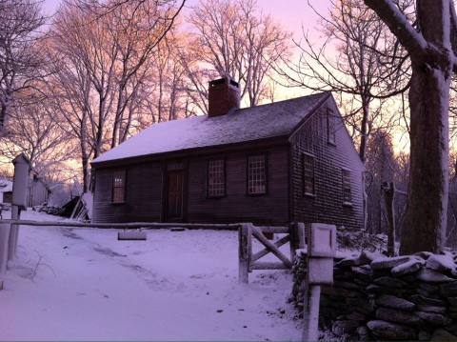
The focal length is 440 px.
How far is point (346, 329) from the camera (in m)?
6.121
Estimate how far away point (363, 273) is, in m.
5.992
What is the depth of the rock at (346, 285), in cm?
622.3
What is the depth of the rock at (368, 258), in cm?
607.8
